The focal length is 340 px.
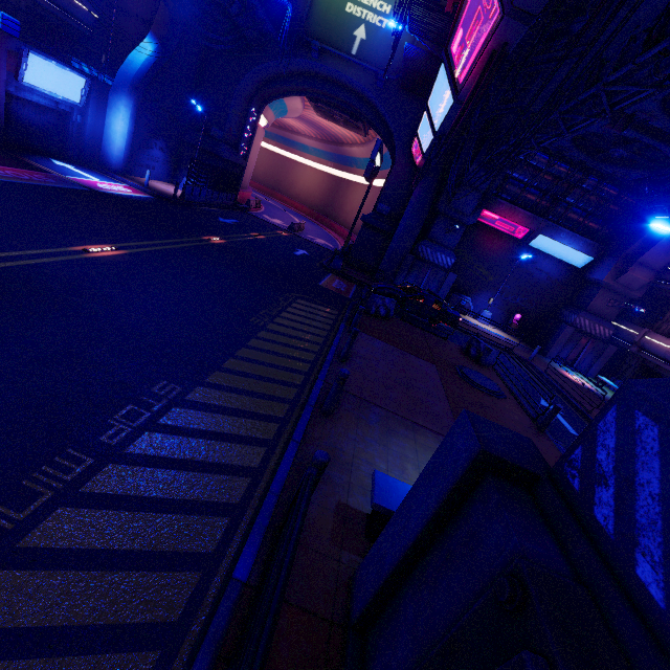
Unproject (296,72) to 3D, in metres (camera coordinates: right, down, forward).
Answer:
(-2.99, -20.55, 26.25)

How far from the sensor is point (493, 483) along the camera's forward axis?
103 inches

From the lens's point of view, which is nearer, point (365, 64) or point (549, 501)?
point (549, 501)

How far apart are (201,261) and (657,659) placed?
47.5 ft

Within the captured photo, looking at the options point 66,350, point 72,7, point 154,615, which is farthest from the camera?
point 72,7

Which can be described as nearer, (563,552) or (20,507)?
(563,552)

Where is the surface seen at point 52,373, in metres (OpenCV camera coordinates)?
(-4.56, 0.62, 5.42)

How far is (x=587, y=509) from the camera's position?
2.31 m

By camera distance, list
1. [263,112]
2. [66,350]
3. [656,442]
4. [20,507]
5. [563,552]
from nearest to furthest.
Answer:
[656,442]
[563,552]
[20,507]
[66,350]
[263,112]

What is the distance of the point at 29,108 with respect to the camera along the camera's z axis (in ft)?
58.7

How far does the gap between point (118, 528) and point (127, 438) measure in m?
1.41

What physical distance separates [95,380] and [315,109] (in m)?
35.1

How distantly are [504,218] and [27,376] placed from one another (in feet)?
93.3

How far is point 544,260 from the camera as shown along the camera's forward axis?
87.8 ft

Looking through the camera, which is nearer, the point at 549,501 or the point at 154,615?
the point at 549,501

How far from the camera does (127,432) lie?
4984 mm

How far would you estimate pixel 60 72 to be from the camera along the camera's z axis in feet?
57.4

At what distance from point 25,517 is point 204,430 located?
236 cm

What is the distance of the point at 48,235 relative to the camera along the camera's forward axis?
32.6ft

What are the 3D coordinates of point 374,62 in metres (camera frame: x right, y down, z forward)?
(2.68, -18.62, 22.88)

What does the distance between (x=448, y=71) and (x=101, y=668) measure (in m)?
14.9

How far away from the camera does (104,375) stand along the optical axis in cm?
583

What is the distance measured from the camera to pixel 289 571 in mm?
2719
